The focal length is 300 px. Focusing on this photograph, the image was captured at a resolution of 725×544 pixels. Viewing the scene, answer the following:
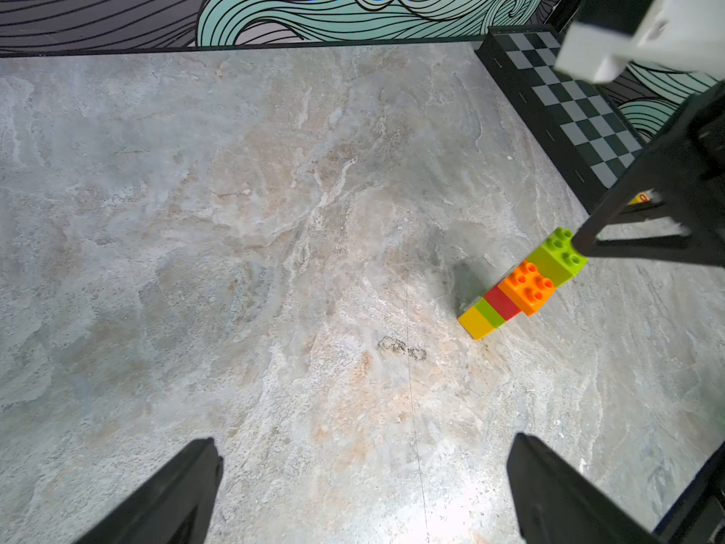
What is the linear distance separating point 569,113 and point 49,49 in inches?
28.88

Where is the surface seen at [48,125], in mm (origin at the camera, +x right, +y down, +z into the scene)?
(-324, -141, 316)

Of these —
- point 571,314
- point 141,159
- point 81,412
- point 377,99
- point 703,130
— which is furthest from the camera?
point 377,99

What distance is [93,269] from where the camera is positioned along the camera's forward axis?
27.7 centimetres

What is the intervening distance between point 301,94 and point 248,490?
43.5 cm

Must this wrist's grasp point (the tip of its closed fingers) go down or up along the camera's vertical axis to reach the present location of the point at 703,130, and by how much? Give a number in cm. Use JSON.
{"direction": "up", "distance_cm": 11.8}

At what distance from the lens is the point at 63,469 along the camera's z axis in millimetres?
221

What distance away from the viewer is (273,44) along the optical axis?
47.4cm

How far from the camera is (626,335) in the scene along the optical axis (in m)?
0.417

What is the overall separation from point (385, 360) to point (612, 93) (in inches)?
29.56

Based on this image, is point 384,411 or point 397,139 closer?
point 384,411

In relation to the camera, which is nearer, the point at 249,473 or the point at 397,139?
the point at 249,473

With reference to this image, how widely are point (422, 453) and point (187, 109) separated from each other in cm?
44.4

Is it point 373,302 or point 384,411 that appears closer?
point 384,411

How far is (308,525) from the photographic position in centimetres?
24.7

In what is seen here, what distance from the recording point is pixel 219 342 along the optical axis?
28.1cm

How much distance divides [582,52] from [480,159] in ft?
1.000

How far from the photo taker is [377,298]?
0.340m

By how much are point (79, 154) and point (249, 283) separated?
21.5cm

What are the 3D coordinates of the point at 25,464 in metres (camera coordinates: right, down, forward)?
(-0.244, 0.130, 0.217)

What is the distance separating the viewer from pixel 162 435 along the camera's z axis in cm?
24.4

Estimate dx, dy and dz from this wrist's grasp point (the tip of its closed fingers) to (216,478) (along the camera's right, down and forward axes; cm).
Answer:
(-4.5, 0.8, -0.2)

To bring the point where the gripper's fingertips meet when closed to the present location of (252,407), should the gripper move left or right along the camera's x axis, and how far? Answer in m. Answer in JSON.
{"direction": "left", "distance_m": 0.097}

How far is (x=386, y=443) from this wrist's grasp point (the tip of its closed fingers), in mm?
217

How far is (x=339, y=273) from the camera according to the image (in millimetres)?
339

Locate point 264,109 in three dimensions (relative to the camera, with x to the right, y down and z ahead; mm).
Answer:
(-128, -197, 399)

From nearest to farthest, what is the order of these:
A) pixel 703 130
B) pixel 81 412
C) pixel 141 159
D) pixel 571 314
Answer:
1. pixel 703 130
2. pixel 81 412
3. pixel 141 159
4. pixel 571 314
